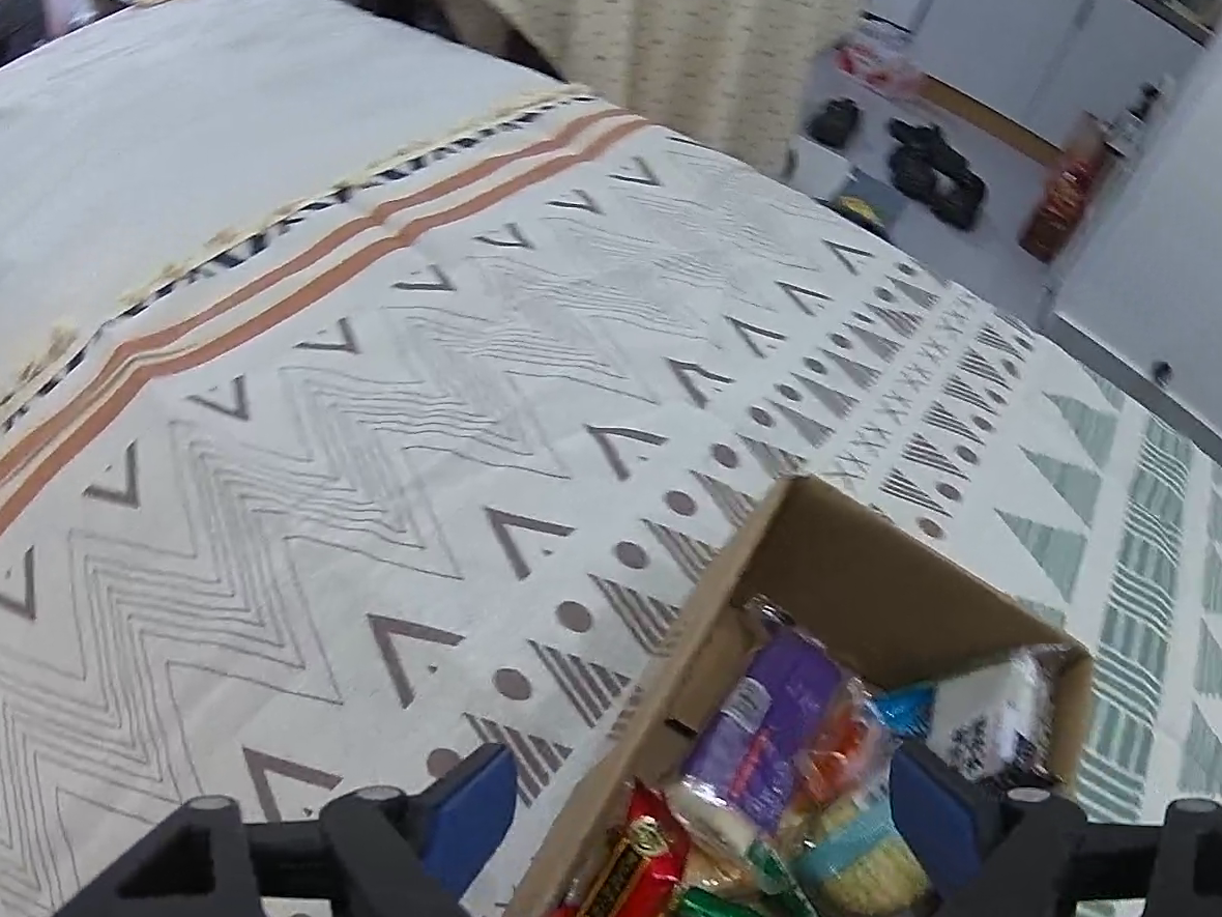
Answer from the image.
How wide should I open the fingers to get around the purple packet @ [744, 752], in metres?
Looks like 0.035 metres.
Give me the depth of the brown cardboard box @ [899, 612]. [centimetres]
Somewhere near 31.8 centimetres.
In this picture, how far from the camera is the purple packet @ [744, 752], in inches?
Roughly 10.5 inches from the viewpoint.
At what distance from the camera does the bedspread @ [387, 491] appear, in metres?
I'd say 0.353 metres.
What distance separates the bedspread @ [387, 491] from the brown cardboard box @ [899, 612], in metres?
That's roughly 0.246 metres.
